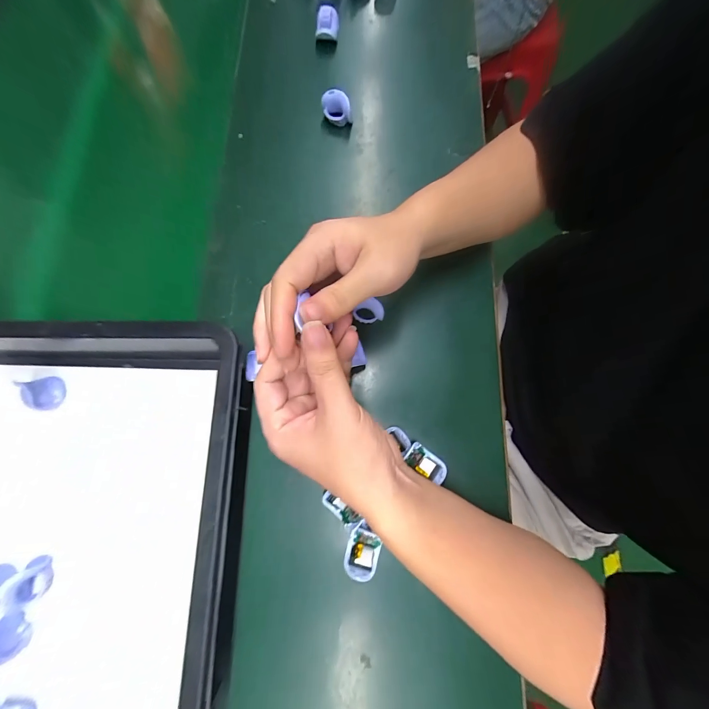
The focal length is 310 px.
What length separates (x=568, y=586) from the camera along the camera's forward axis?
0.795 ft

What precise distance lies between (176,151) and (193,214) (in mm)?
193

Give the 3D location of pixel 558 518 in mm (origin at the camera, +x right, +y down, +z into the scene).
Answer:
(274, 221, 422)

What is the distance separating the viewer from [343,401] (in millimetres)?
205

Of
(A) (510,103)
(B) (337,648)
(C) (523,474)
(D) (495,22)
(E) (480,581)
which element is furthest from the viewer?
(A) (510,103)

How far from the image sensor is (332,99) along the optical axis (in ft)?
1.282

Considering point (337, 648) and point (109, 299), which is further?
point (109, 299)

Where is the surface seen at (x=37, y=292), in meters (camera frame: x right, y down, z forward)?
(-0.900, -0.177, 0.888)

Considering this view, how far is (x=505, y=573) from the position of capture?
0.775 feet

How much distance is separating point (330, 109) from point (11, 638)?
629 millimetres

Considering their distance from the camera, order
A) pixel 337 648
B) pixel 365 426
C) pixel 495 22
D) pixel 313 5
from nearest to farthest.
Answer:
pixel 365 426, pixel 313 5, pixel 337 648, pixel 495 22

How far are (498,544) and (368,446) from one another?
0.474 ft

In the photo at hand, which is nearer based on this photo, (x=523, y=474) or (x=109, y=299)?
(x=523, y=474)

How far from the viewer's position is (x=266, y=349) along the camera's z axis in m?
0.232

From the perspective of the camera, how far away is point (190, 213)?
3.366 ft

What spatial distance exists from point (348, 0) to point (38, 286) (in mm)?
1033

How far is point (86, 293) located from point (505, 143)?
117.7 cm

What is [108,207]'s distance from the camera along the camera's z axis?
0.890 m

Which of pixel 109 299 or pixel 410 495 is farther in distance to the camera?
pixel 109 299

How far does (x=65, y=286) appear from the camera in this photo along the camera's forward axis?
0.929 m

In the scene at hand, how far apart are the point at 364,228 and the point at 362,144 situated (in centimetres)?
25.6

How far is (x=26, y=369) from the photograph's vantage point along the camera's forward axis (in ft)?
1.081

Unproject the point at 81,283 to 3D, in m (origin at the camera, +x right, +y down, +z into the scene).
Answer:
(-0.827, -0.217, 0.950)
